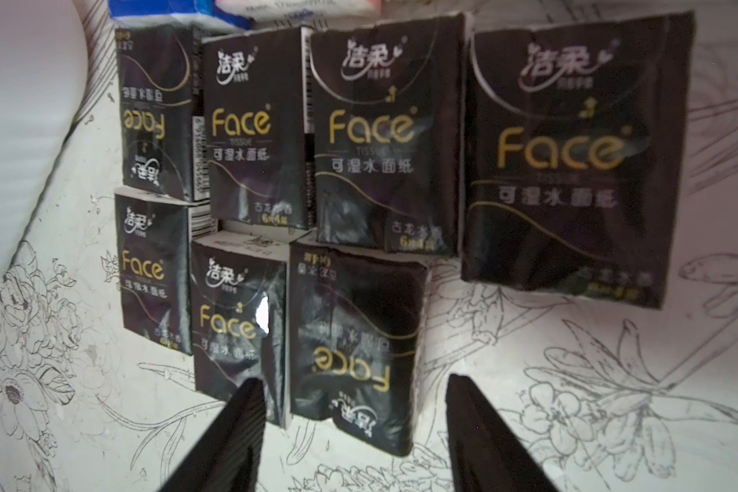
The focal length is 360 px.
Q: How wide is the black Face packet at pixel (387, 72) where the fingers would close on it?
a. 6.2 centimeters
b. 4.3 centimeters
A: b.
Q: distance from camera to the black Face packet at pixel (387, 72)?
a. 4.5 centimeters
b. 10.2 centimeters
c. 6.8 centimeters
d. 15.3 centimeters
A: b.
